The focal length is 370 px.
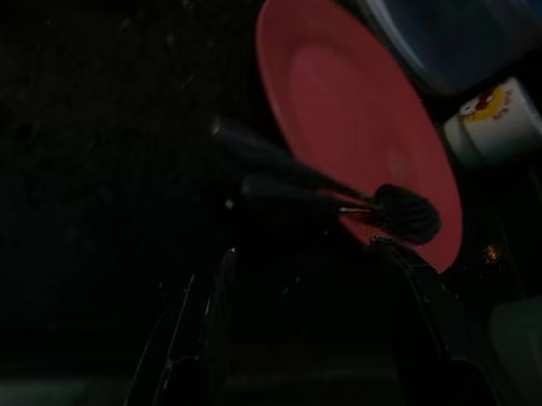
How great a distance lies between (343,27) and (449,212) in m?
0.172

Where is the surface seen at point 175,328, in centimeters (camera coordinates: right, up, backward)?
(-1.9, -2.5, -7.4)

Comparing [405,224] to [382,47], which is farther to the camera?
[382,47]

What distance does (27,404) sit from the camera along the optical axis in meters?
0.098

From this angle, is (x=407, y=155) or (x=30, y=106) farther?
(x=407, y=155)

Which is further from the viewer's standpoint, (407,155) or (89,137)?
(407,155)

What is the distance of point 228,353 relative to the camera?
9.0 cm

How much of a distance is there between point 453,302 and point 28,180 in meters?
0.119

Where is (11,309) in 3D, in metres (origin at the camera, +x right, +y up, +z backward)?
(-0.067, -0.027, -0.095)

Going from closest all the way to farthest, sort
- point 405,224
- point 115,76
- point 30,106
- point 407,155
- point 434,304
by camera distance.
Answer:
point 434,304 → point 30,106 → point 115,76 → point 405,224 → point 407,155

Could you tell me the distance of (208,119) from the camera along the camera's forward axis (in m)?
0.165

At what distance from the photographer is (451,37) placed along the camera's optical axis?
380mm

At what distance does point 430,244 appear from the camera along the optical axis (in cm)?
23.4

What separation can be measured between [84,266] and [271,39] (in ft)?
0.509

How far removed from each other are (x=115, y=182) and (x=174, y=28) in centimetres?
9.1

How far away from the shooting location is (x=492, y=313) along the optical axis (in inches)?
11.82

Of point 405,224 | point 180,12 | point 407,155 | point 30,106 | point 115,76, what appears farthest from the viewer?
point 407,155

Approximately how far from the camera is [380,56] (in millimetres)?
324

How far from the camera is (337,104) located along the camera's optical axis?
0.252m

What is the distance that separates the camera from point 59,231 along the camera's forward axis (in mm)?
109

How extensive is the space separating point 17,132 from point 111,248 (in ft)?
0.147

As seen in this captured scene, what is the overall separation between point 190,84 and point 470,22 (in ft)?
1.101

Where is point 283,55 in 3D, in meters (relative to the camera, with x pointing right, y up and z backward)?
(0.007, 0.089, -0.216)
